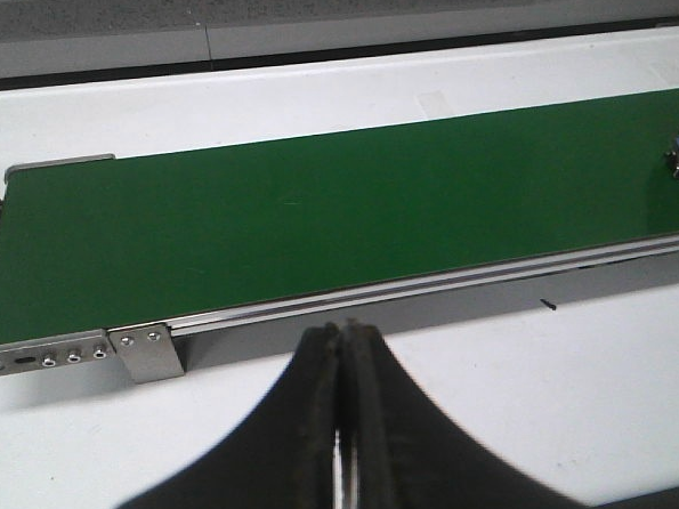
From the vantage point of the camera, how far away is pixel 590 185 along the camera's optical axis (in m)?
0.418

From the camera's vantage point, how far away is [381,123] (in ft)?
1.850

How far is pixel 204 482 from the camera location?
6.6cm

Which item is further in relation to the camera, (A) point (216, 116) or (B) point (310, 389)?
(A) point (216, 116)

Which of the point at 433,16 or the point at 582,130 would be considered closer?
the point at 582,130

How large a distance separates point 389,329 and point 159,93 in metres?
0.355

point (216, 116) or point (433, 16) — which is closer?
point (216, 116)

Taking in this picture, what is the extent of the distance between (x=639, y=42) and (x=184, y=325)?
0.624 m

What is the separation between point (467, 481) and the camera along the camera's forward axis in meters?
0.067

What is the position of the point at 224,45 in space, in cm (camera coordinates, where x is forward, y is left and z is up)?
(59.1, 12.3, 22.3)

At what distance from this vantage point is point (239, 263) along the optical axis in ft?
1.213

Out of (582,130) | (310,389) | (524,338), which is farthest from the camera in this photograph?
(582,130)

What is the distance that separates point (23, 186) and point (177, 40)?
0.814 feet

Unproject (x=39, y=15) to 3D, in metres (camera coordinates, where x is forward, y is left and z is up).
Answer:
(0.521, 0.281, 0.224)

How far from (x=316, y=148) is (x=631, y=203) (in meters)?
0.236

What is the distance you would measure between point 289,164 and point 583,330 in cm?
25.5

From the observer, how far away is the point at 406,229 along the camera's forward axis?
0.390 meters

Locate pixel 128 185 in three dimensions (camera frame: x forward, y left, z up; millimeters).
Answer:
(409, 154, 51)

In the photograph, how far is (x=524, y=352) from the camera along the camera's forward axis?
0.413 meters

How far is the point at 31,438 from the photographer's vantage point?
0.366 m

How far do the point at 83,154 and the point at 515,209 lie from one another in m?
0.389

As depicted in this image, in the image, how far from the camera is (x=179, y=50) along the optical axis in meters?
0.585

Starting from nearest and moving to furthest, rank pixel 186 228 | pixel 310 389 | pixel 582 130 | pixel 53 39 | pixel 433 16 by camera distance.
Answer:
pixel 310 389 < pixel 186 228 < pixel 582 130 < pixel 53 39 < pixel 433 16
